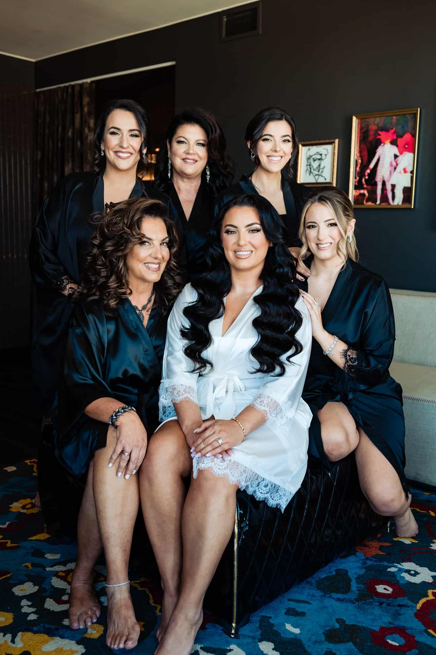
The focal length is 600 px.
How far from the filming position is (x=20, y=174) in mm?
6105

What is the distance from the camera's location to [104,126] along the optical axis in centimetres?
254

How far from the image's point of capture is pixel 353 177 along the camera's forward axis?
3973 millimetres

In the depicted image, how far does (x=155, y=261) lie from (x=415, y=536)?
4.84 feet

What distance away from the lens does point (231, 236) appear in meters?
2.09

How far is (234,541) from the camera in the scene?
5.66 feet

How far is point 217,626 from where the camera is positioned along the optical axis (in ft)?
5.93

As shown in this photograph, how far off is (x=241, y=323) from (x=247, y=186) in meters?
0.86

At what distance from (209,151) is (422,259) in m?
1.72

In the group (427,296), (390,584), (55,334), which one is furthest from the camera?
(427,296)

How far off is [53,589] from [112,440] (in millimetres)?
586

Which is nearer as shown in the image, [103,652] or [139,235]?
[103,652]

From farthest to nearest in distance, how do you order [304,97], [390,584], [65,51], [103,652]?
[65,51] → [304,97] → [390,584] → [103,652]

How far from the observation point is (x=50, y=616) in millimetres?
1850

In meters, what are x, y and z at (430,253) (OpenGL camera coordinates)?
(1.30, 0.45, -3.70)

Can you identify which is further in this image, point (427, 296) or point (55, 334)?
point (427, 296)

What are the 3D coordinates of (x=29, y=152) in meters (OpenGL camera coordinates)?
(-1.91, 1.77, -6.12)

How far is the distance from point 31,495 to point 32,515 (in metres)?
0.20

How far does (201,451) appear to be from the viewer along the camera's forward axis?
5.79 ft

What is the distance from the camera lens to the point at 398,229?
381 centimetres

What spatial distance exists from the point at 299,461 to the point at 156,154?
4.16 metres

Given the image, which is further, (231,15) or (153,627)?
(231,15)

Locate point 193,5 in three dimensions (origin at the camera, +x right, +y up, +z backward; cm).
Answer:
(-18, 240, -450)
